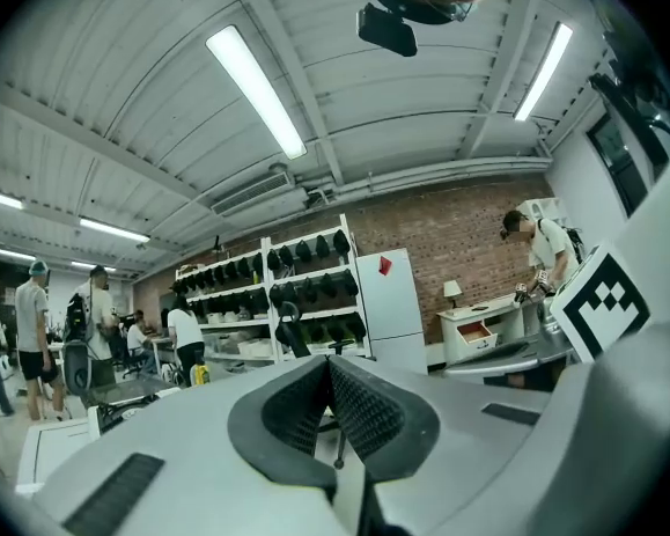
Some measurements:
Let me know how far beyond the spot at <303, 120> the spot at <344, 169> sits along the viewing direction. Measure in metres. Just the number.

0.88

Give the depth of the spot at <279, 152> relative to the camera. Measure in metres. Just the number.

1.83

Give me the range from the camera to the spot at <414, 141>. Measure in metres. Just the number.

1.97

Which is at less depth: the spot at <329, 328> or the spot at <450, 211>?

spot at <329, 328>

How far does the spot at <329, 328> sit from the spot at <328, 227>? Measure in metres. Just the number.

1.56

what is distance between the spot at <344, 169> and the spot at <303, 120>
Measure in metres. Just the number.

1.00

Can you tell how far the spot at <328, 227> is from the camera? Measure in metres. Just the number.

2.64

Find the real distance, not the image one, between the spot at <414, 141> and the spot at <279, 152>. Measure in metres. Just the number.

1.78

